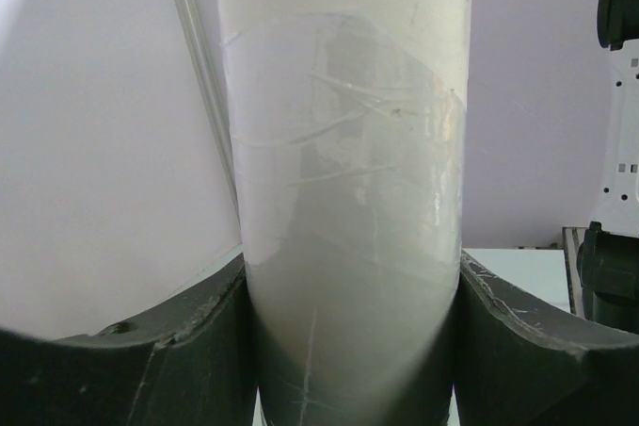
Fingertips to the long white tube located at (345, 43), what's the distance? A rough figure will do.
Distance from the fingertips to the long white tube located at (345, 43): 9cm.
